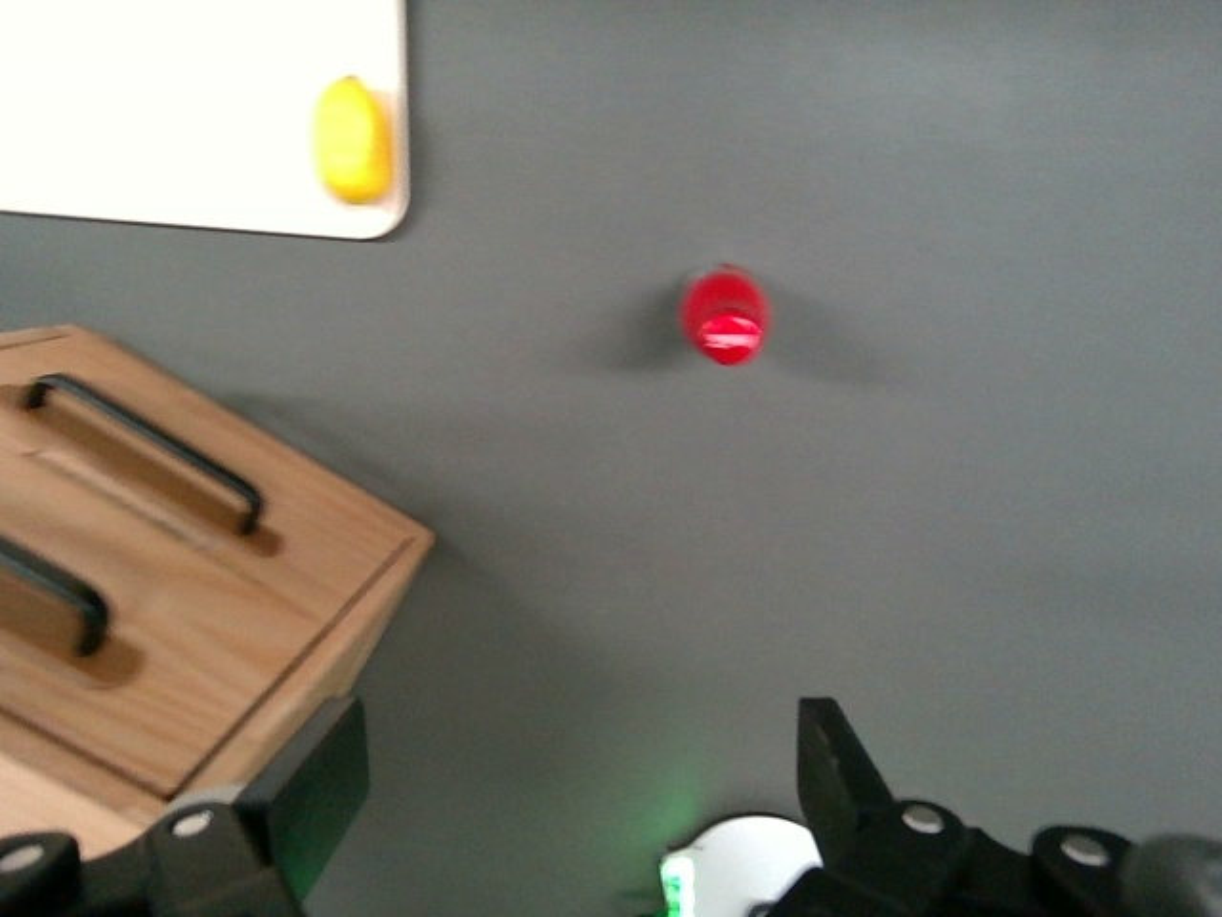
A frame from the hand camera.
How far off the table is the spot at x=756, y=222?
0.0 cm
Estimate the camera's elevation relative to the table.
56.6 cm
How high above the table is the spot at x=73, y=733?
31.9 cm
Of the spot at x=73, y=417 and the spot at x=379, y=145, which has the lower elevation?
the spot at x=379, y=145
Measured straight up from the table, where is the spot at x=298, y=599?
16.4 cm
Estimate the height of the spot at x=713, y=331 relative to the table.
18.7 cm
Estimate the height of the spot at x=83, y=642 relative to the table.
28.2 cm
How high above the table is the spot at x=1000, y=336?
0.0 cm
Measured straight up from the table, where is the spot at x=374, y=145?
4.1 cm
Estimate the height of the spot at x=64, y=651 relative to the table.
28.3 cm
